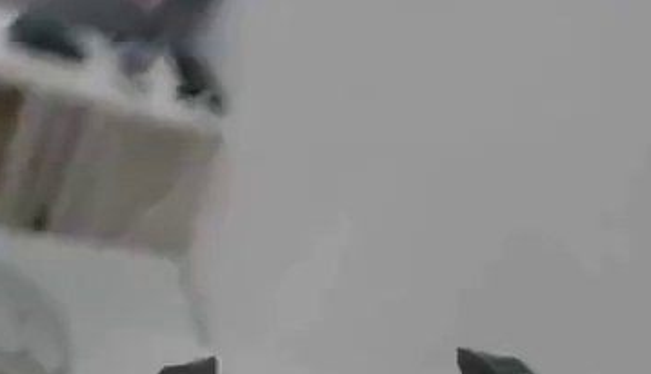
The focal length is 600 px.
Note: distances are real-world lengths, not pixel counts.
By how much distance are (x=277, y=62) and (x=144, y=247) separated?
0.366m

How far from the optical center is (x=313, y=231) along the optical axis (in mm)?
643

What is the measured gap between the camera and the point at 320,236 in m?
0.632

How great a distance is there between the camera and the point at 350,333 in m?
0.559

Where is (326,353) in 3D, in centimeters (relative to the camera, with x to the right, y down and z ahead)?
(0.1, 16.6, 58.2)

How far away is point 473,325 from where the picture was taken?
446 mm

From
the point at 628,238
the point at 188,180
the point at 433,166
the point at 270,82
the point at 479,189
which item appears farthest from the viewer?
the point at 188,180

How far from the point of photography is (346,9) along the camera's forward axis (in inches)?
27.07

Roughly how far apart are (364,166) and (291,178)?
137mm

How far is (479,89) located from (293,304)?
0.305 meters

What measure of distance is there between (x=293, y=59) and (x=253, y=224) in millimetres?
216

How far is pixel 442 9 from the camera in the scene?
1.808ft

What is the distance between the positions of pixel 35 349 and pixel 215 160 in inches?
14.72

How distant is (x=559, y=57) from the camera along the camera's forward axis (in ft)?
1.426

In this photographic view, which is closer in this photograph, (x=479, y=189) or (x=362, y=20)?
(x=479, y=189)

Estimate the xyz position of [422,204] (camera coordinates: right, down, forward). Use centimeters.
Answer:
(8.4, 1.6, 51.8)

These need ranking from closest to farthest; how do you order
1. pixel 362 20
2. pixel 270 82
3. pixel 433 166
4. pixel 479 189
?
pixel 479 189 < pixel 433 166 < pixel 362 20 < pixel 270 82

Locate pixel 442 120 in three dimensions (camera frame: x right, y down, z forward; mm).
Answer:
(101, -56, 520)

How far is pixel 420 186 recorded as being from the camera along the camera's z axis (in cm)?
52.5

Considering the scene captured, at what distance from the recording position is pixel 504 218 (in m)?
0.444

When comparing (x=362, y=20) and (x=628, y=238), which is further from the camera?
(x=362, y=20)

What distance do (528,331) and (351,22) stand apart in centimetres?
40.1

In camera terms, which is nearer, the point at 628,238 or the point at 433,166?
the point at 628,238
